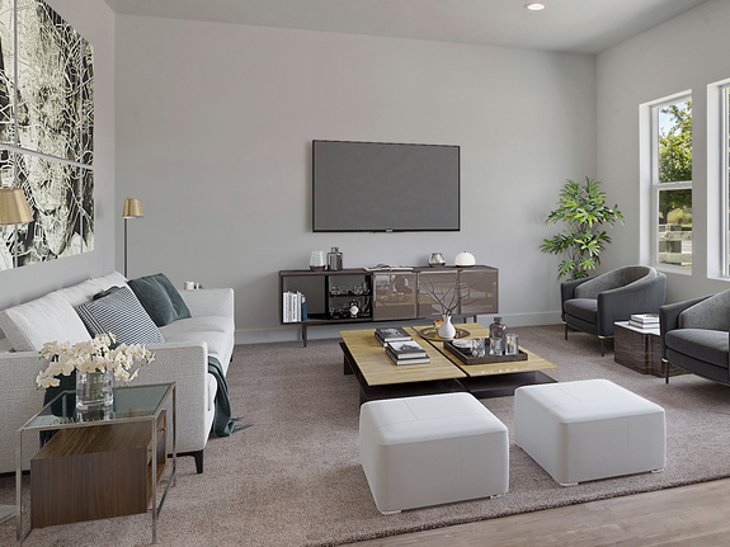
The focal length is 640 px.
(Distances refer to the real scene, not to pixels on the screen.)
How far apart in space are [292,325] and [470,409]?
3.58 meters

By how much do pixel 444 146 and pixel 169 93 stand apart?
100 inches

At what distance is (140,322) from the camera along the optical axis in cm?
394

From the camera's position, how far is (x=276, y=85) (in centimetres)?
606

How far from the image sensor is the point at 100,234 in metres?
5.50

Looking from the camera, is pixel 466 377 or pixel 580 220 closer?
pixel 466 377

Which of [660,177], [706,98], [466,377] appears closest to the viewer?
[466,377]

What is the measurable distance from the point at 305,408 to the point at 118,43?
3751 millimetres

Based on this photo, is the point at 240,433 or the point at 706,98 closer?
the point at 240,433

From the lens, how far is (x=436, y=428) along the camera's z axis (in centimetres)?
264

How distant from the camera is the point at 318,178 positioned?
6161mm

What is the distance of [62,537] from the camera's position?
2.64m

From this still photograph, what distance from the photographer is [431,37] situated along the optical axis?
6101 millimetres

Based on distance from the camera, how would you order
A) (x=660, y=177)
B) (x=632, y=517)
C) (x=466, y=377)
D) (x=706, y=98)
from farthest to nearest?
(x=660, y=177) > (x=706, y=98) > (x=466, y=377) > (x=632, y=517)

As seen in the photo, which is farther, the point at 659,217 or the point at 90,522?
the point at 659,217

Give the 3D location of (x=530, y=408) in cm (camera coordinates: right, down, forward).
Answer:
(79, 64, 302)

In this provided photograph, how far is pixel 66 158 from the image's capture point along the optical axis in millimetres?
4529

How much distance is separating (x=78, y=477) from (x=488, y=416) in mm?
1513

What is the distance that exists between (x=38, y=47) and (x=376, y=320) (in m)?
3.33

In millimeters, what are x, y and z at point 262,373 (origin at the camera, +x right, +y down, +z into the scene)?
(-720, 724, 5028)

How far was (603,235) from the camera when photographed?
6221 mm

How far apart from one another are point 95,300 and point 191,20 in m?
3.10

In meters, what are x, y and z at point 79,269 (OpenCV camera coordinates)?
(-1.93, -0.05, 4.90)
